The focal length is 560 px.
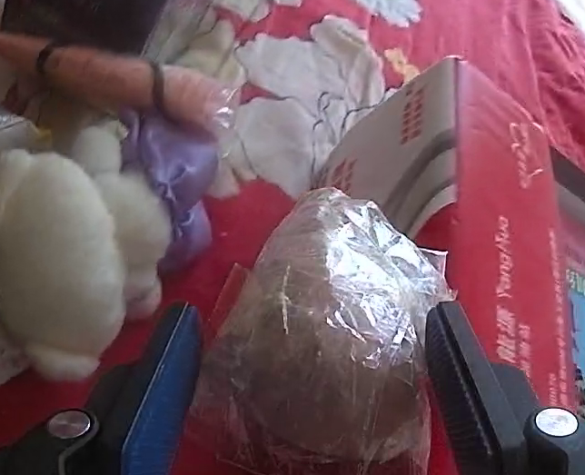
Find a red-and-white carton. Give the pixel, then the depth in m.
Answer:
[476, 203], 0.170 m

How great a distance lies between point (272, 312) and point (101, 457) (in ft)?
0.155

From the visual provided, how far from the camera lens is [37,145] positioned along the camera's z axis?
0.170 meters

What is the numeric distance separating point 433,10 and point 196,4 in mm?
268

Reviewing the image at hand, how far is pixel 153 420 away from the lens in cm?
8.4

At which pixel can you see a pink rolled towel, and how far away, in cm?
(113, 76), 17.9 cm

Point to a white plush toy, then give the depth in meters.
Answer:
(58, 258), 0.137 meters

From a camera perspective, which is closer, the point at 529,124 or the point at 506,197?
the point at 506,197

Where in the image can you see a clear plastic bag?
(331, 331)

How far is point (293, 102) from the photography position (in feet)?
0.896

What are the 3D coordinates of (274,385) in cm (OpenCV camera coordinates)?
(-0.4, 2.9, 10.6)

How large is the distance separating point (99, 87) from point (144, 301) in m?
0.073

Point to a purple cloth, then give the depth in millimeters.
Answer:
(176, 167), 175 millimeters

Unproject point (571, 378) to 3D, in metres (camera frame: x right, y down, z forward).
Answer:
(0.090, 0.049, 0.164)

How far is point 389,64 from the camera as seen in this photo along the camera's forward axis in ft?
1.116

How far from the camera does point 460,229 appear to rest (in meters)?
0.160

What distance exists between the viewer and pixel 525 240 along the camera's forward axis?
177 millimetres

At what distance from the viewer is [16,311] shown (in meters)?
0.136

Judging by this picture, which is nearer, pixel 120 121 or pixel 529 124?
pixel 120 121

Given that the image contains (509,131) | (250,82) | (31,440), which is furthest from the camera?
(250,82)

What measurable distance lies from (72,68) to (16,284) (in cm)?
8.6

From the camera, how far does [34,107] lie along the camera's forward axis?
19.5 cm
